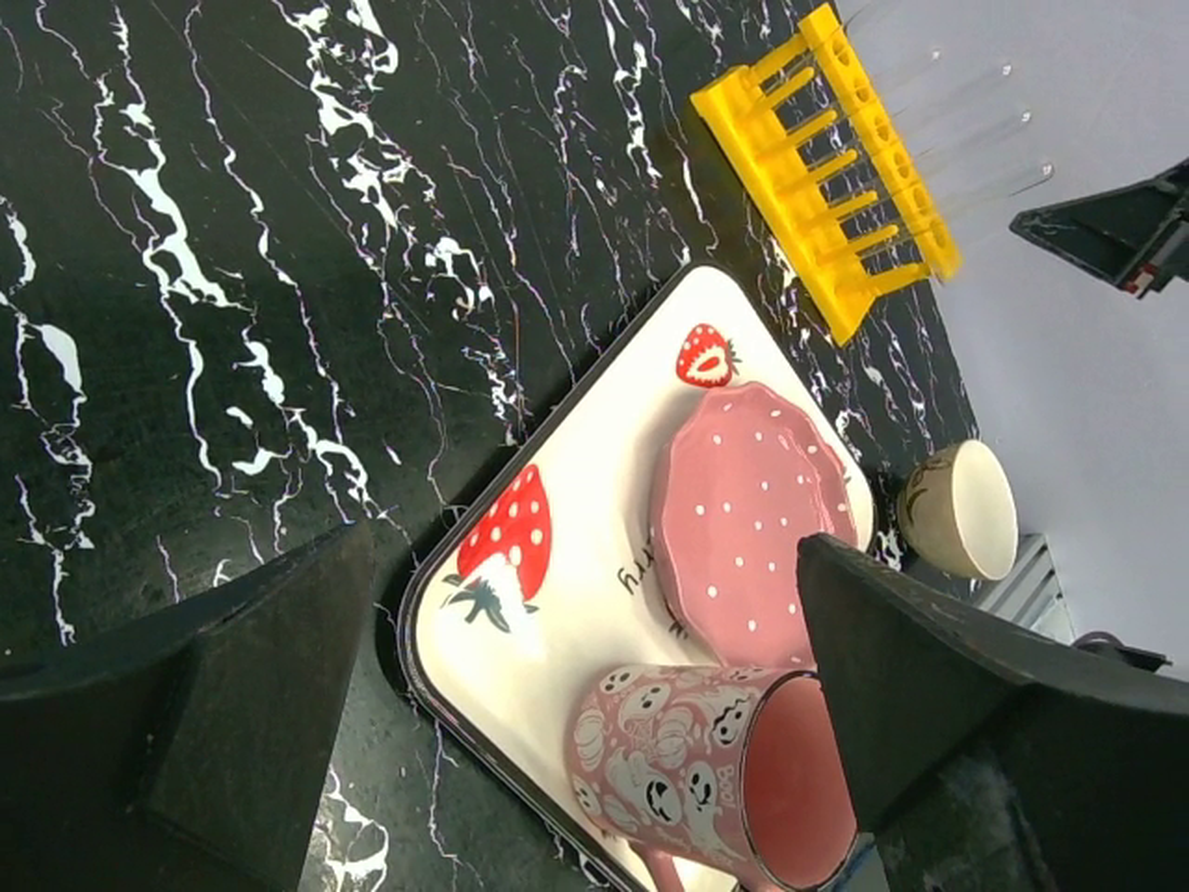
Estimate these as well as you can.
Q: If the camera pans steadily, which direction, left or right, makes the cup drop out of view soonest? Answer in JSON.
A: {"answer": "left"}
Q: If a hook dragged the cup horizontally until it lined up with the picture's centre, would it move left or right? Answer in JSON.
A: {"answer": "left"}
